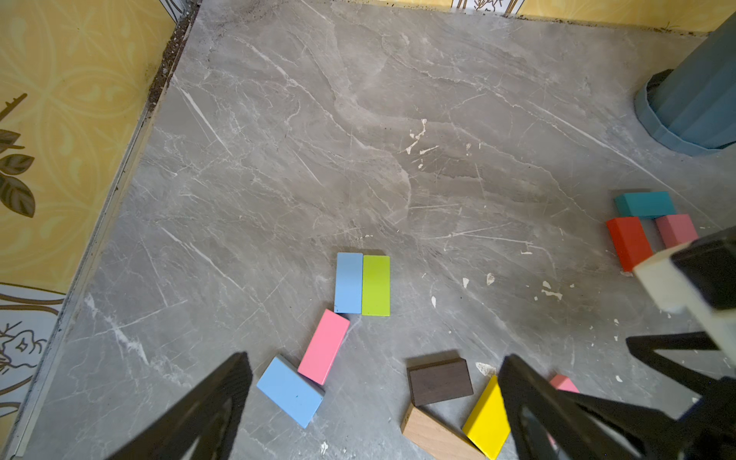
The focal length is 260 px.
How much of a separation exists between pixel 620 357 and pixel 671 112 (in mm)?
315

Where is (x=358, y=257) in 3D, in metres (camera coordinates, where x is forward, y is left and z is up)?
(0.287, 0.012, -0.036)

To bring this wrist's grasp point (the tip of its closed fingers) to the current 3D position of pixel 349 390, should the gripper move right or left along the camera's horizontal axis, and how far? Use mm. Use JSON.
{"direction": "left", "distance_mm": 20}

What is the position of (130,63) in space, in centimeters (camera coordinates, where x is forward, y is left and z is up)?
(37.0, 34.5, 21.5)

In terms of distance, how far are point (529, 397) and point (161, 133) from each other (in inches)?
17.76

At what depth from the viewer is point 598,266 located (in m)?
0.310

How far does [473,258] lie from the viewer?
30.8cm

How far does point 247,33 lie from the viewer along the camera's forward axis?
405 mm

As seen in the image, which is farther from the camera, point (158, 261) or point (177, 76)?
point (177, 76)

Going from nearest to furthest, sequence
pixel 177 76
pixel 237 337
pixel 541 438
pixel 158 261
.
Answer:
1. pixel 541 438
2. pixel 237 337
3. pixel 158 261
4. pixel 177 76

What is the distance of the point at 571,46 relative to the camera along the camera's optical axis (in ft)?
1.407

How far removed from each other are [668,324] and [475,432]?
0.259 m

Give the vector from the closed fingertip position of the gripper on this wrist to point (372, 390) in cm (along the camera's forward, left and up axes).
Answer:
(16.5, -0.2, -10.9)

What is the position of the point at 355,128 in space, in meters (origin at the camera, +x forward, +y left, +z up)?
(0.359, 0.019, 0.123)

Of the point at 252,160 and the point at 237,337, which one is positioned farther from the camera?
the point at 252,160

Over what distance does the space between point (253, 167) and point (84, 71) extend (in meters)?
0.229

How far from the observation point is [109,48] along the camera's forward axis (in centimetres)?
34.2

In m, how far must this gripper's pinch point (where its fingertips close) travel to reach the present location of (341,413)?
0.204

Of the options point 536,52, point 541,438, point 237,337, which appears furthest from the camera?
point 536,52

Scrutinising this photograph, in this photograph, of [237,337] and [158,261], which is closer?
[237,337]

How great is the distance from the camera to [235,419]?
91 millimetres

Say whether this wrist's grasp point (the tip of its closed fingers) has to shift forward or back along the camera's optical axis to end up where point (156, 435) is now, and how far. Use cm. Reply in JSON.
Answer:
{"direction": "back", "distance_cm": 3.2}

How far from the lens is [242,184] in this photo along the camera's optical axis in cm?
32.5

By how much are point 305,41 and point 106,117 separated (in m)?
0.292

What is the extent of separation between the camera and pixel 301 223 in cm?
31.3

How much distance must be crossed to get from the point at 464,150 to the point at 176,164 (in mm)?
380

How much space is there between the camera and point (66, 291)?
276mm
